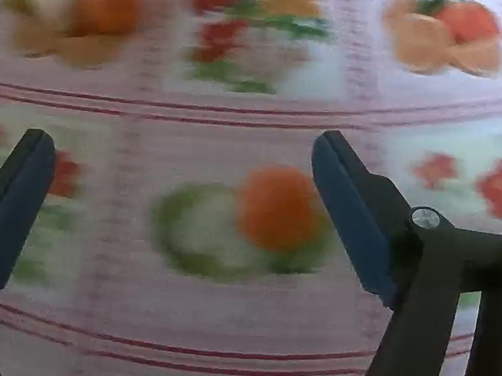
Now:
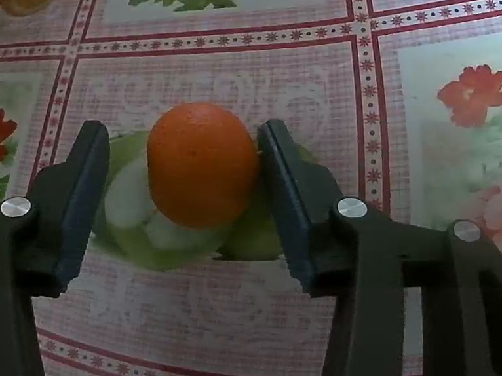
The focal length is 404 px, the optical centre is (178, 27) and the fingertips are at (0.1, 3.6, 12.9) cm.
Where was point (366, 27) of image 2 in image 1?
[369, 120]
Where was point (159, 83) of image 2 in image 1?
[219, 147]
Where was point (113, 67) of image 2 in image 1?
[177, 129]
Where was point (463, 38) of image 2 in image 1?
[433, 133]
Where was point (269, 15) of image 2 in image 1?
[302, 103]
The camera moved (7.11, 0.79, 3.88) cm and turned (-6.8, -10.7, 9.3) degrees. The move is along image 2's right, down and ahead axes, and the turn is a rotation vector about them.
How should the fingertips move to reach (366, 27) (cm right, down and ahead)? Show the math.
Same point in image 1: (369, 120)
Lens distortion: too large to triangulate
Depth by eye: about 13.2 cm
Right of the camera: about 6.6 cm
Down from the camera: about 0.0 cm
From the fingertips = (right, down, depth) - fingertips = (6.6, 0.0, 13.2) - (0.1, 3.6, 12.9) = (6.5, -3.6, 0.3) cm
If I closed now, would that point be between the fingertips? no
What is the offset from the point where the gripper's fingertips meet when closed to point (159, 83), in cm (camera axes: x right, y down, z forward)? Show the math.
Same point in image 1: (219, 147)
Lens distortion: small
With the camera's turn undone = (219, 147) rotated by (6.8, 10.7, -9.3) degrees = (311, 86)
Parallax in x = 311 - 159 = 152 px
Pixels from centre = 311 - 178 = 133 px
Depth = (focal length * move right - pixels from centre * move ahead) / parallax = (404 * 7.11 - 133 * 3.88) / 152 = (2872.44 - 516.04) / 152 = 2356.4 / 152 = 15.5 cm
Right of the camera = (x - centre x) * depth / focal length = (159 - 178) * 15.5 / 404 = -0.7 cm
Down from the camera = (y - centre y) * depth / focal length = (83 - 27) * 15.5 / 404 = 2.1 cm
From the fingertips = (right, down, depth) - fingertips = (-0.7, 2.1, 15.5) - (0.1, 3.6, 12.9) = (-0.8, -1.5, 2.6) cm
If I closed now, would that point be between the fingertips? no
